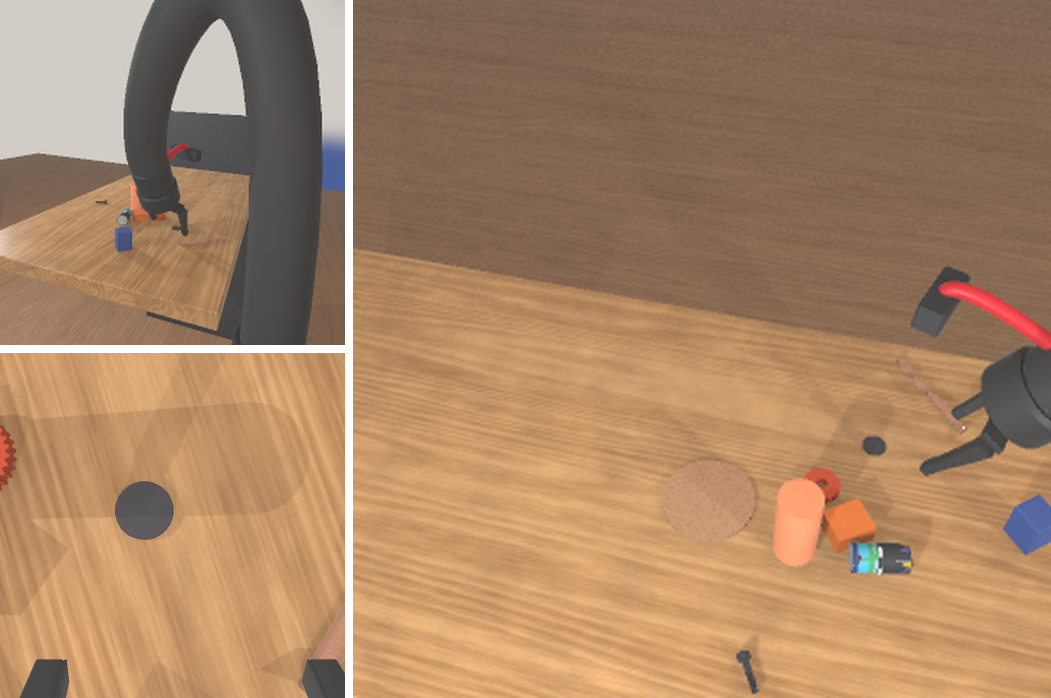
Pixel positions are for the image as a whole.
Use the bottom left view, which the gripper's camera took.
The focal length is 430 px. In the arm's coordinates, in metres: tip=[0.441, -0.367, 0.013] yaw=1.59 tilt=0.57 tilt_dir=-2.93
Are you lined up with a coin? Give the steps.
Coin: at (144, 510)
Where the gripper would land: (189, 650)
Error right in the image ≈ -0.018 m
Error up in the image ≈ 0.055 m
Image right, in the arm's axes = (cos(yaw), sin(yaw)) = (cos(1.59), sin(1.59)) = (-0.019, 1.000)
Image up, in the arm's axes = (-sin(yaw), cos(yaw)) = (-1.000, -0.019)
Move = error right × image right + error up × image up = -0.018 × (-0.019, 1.000) + 0.055 × (-1.000, -0.019) = (-0.055, -0.019) m
New position = tip + move = (0.441, -0.367) + (-0.055, -0.019) = (0.386, -0.386) m
Length of the move = √((-0.055)² + (-0.019)²) = 0.058 m
Lined up (within 0.02 m)? 0.058 ≥ 0.02, so no
